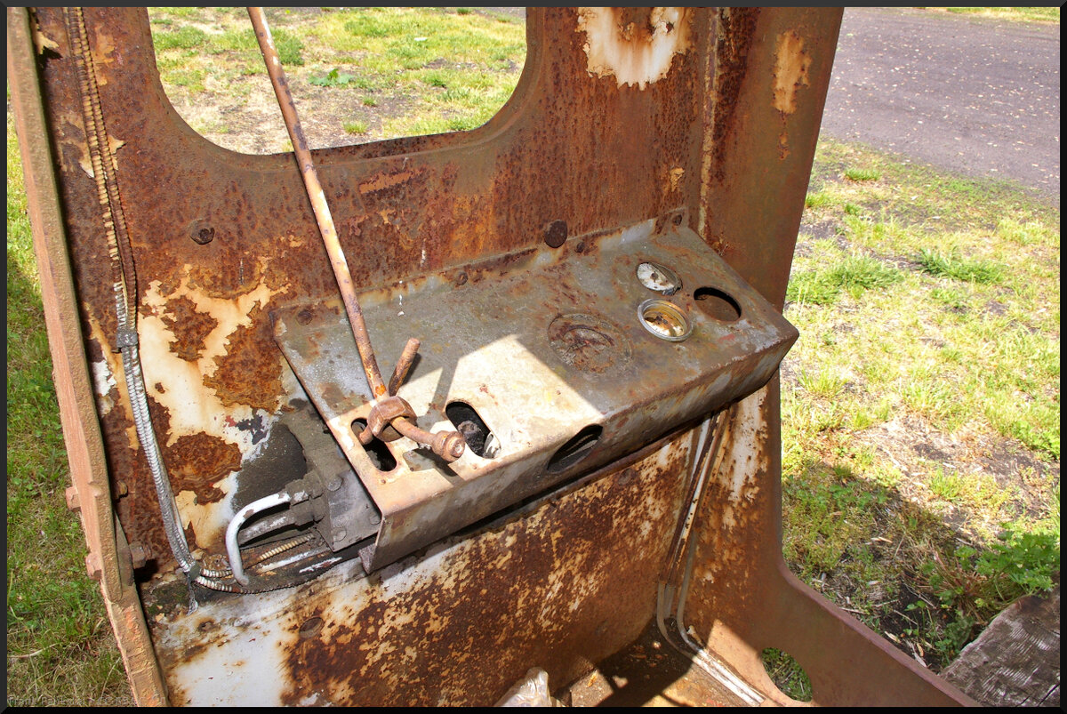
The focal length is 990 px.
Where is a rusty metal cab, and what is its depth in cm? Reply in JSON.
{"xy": [524, 358], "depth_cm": 117.7}
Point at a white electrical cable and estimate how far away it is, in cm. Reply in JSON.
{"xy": [240, 522], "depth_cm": 112.9}
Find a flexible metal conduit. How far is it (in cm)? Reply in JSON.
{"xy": [124, 281], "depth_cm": 101.4}
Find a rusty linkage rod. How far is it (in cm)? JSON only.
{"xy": [343, 276], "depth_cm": 102.6}
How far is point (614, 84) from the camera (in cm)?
127.4
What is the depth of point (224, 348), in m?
1.102
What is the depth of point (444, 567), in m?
1.363
